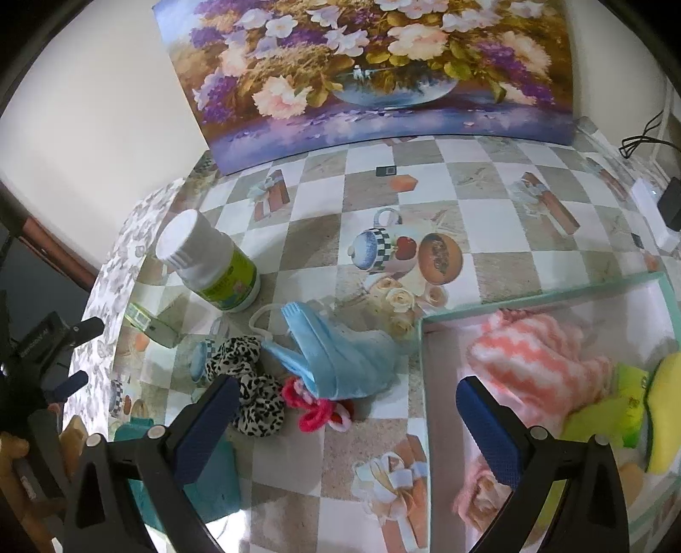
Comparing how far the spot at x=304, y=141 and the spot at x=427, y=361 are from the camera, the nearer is the spot at x=427, y=361.
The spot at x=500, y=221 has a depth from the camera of 213 millimeters.
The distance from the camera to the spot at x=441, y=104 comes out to 261 millimeters.
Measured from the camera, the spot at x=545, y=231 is 195 millimeters away.
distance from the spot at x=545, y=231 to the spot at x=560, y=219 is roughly 32 millimeters
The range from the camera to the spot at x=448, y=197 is 240 millimeters.
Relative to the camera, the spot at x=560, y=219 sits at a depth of 195 millimeters.
